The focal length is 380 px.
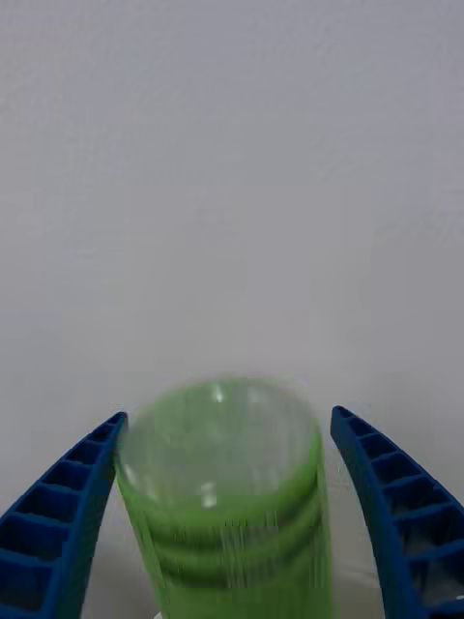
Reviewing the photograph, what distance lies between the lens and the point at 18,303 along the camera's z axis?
11.52 inches
